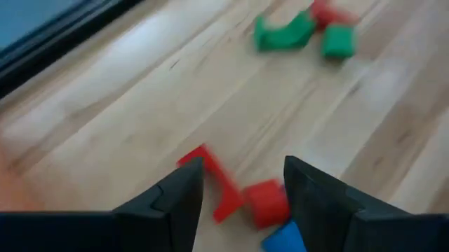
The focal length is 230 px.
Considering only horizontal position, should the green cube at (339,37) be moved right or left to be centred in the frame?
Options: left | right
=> left
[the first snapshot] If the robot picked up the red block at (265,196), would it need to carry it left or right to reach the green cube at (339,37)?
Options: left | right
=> right
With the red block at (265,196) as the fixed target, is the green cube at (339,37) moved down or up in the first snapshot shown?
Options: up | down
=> down
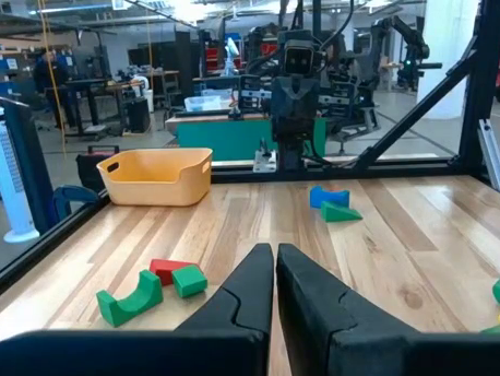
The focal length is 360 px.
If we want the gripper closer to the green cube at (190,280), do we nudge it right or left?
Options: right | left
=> left
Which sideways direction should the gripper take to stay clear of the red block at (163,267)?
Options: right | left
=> right
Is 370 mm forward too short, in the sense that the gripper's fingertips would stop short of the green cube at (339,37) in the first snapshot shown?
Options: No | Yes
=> No
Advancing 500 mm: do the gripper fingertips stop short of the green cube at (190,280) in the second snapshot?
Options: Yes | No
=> No
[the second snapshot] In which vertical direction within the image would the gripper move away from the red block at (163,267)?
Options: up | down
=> up
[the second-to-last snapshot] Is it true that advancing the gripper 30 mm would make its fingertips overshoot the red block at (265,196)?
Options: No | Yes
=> No
